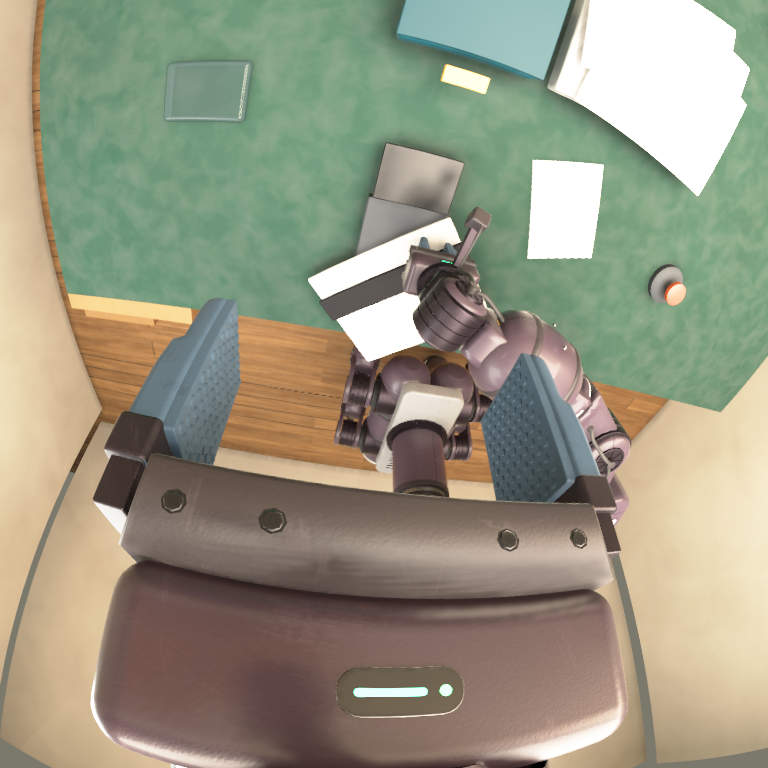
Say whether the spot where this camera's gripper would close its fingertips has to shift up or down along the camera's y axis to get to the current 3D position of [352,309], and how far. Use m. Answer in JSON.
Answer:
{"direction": "up", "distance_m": 0.126}

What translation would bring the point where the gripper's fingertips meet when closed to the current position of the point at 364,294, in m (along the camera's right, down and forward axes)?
(-0.030, -0.147, 0.507)

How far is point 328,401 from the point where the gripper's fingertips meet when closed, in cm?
185.0

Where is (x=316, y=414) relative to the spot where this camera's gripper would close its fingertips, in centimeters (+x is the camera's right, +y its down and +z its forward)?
(-36.1, 17.0, 189.7)

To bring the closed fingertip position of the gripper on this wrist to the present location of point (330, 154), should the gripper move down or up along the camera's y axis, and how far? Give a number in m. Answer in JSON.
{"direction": "up", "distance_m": 0.340}

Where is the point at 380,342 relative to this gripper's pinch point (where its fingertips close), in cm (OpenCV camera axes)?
(-0.3, -7.4, 59.8)

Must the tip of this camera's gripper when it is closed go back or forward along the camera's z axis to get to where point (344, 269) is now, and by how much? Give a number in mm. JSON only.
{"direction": "forward", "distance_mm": 479}

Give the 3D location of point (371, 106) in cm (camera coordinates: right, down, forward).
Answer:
(-1.8, -39.9, 44.7)

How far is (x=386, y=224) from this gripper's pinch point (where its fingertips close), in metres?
0.495

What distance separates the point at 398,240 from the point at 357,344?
23.4 cm

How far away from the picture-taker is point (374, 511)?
0.212 feet

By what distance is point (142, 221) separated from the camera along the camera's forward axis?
55.0cm

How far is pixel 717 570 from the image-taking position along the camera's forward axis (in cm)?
130.4

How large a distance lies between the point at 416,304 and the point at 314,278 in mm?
184

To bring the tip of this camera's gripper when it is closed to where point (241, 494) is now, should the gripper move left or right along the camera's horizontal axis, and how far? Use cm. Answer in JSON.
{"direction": "left", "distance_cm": 2.1}

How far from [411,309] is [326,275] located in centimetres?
16.2

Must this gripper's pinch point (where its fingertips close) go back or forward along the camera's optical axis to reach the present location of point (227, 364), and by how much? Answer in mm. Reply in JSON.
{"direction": "back", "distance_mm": 21}

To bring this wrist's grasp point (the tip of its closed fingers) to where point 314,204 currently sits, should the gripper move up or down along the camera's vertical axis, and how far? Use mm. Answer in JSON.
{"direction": "up", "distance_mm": 281}

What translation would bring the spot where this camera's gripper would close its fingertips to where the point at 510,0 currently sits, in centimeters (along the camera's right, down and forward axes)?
(16.0, -46.9, 14.9)

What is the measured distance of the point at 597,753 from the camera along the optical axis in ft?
3.952
